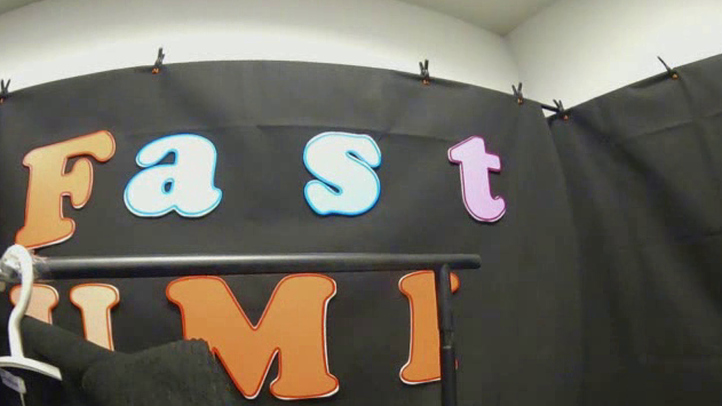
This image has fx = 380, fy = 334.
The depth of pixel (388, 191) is 97.0 cm.
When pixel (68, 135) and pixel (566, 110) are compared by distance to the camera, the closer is pixel (68, 135).
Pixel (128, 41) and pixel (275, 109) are 69.0 cm apart.
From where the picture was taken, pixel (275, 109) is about 98.0 cm away.
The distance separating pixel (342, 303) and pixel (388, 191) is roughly 35.7 cm.
